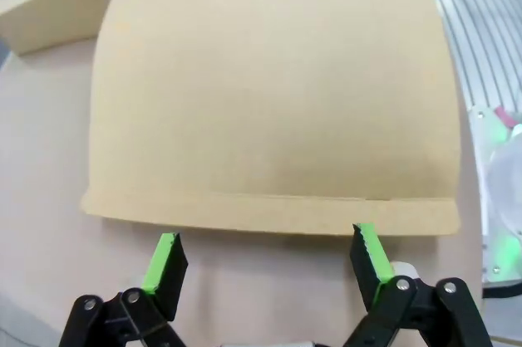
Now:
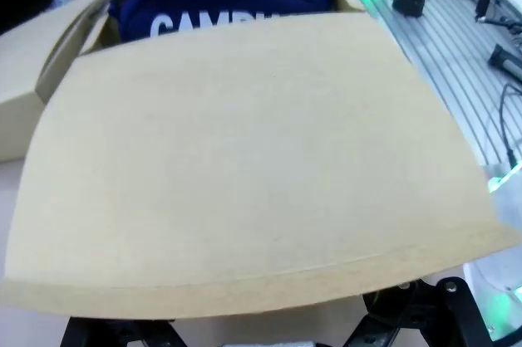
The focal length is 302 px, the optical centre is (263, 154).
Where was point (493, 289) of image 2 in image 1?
[505, 229]
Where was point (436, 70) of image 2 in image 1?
[480, 19]
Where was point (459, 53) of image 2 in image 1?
[504, 10]
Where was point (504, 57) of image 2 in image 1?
out of view
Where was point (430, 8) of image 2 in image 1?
out of view
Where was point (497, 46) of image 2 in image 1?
out of view
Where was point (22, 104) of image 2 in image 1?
out of view
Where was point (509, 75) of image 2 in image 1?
out of view
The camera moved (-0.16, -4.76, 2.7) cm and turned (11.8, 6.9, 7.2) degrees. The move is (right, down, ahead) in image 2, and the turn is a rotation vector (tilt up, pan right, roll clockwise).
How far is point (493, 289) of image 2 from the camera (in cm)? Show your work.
In image 1: (505, 229)
Lens distortion: too large to triangulate
Depth ≈ 26.4 cm
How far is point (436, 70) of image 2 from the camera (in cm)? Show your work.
In image 1: (480, 19)
Lens distortion: too large to triangulate
Depth ≈ 50.2 cm
